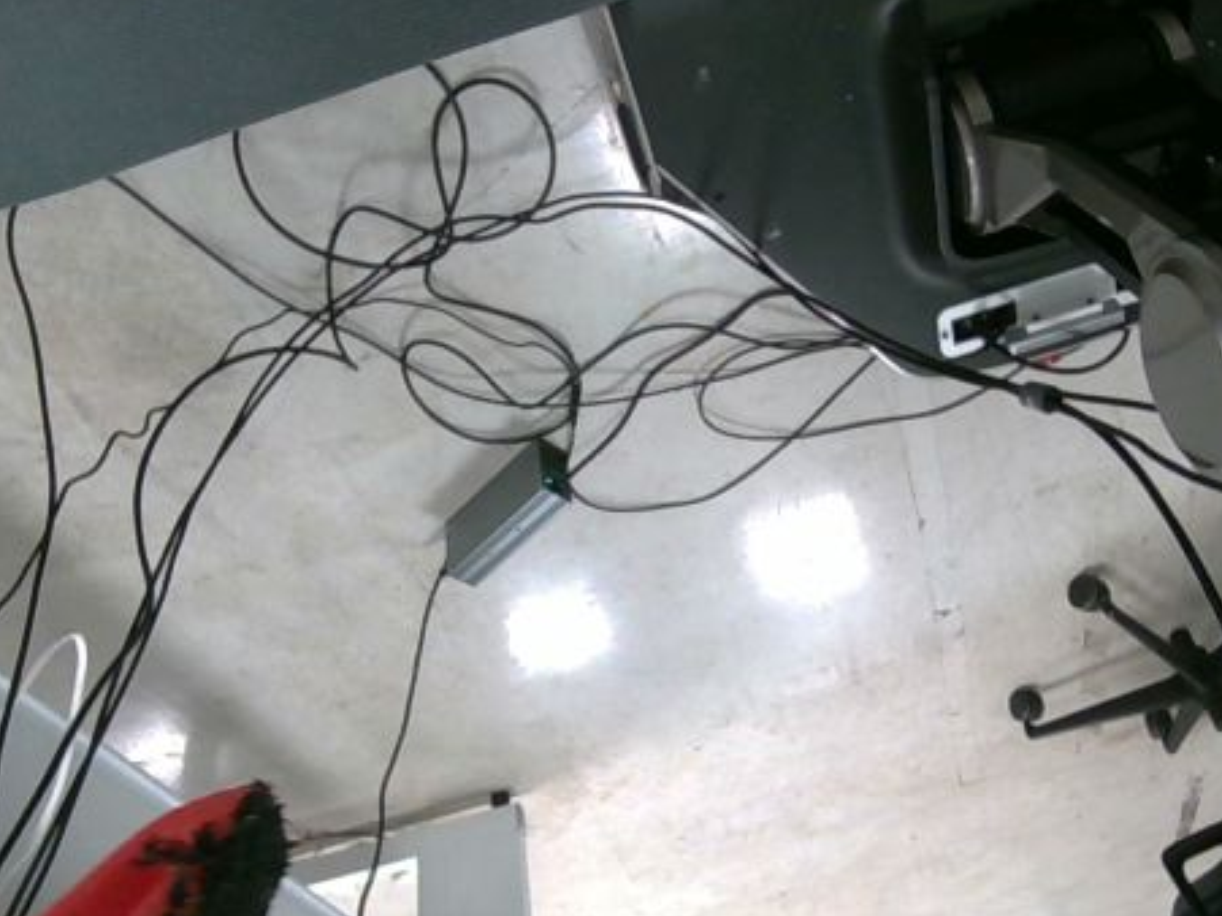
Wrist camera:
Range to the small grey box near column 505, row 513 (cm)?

138.4cm

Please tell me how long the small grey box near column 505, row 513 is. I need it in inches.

9.0in

